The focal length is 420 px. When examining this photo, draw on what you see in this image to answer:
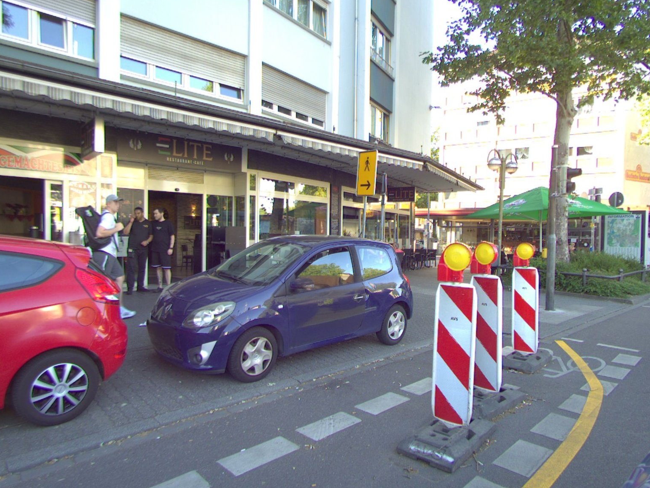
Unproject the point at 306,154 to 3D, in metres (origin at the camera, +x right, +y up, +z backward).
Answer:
(-0.54, 2.45, -11.94)

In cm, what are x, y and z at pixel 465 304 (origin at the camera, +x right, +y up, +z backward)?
(308, -126, -921)

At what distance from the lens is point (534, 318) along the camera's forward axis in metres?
7.86

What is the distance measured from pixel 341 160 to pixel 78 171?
7.05m

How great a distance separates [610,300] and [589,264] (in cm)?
239

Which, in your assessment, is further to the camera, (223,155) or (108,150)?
(223,155)

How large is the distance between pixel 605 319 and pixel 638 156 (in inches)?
1117

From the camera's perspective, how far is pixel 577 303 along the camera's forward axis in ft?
30.9

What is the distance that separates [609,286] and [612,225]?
21.9ft

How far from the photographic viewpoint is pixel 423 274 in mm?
15168

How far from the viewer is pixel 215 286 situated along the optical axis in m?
4.64

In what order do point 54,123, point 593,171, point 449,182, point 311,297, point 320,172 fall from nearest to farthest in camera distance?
1. point 311,297
2. point 54,123
3. point 320,172
4. point 449,182
5. point 593,171

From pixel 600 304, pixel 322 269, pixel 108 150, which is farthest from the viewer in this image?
pixel 600 304

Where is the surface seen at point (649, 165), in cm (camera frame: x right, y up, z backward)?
(2346, 545, -3042)

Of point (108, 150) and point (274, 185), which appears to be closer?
point (108, 150)

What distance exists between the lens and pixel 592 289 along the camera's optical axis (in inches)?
420

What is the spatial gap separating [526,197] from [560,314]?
8178 millimetres

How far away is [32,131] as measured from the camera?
785 cm

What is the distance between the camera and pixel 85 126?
7975mm

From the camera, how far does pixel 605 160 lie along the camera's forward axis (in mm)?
29383

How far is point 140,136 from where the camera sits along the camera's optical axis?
30.0ft

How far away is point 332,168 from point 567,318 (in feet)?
26.9

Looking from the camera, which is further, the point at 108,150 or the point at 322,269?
the point at 108,150
